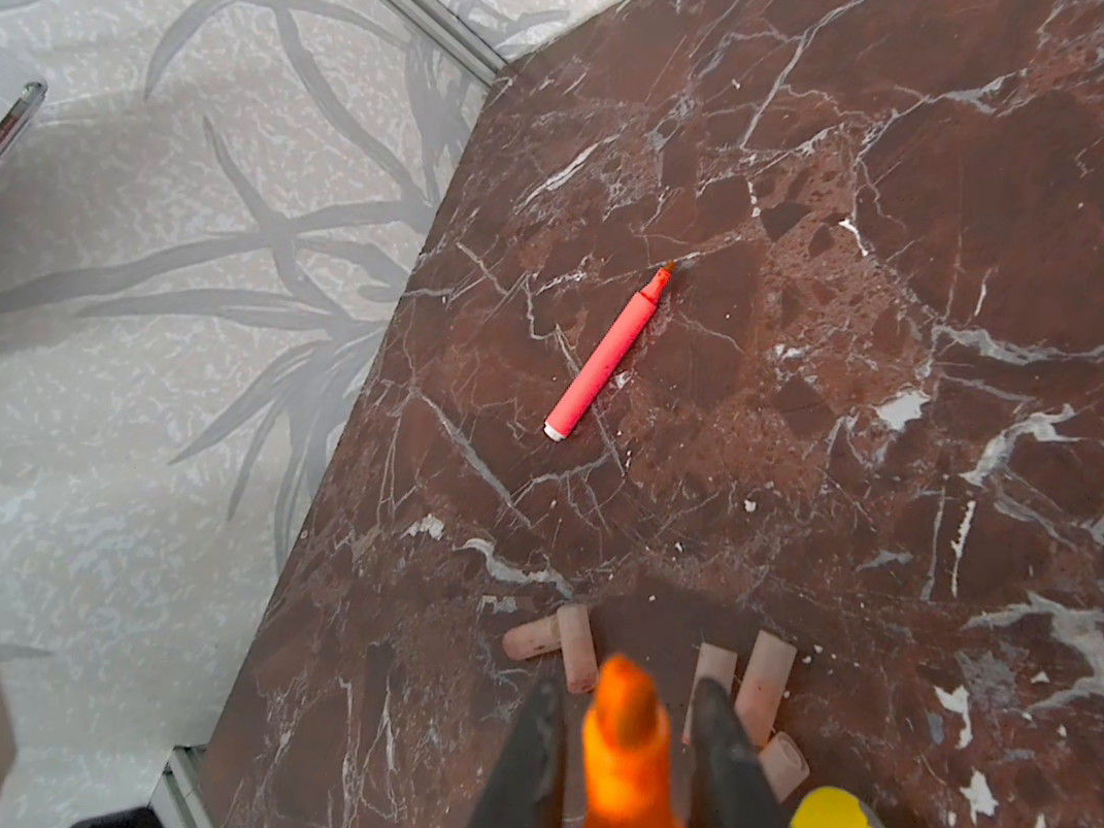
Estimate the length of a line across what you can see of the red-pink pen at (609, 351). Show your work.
Physical size ≈ 12.4 cm
Endpoints: (549, 438), (672, 262)
Size in pixels = √((672 - 549)² + (438 - 262)²) = 215 px
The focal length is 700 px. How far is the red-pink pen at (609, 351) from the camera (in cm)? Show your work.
Distance = focal length · physical size / size in pixels = 700 · 12.4 / 215 = 40.4 cm
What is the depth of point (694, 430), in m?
0.361
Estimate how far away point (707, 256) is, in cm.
41.3
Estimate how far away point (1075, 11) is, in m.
0.309
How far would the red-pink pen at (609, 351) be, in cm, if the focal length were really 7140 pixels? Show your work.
Distance = focal length · physical size / size in pixels = 7140 · 12.4 / 215 = 411.8 cm
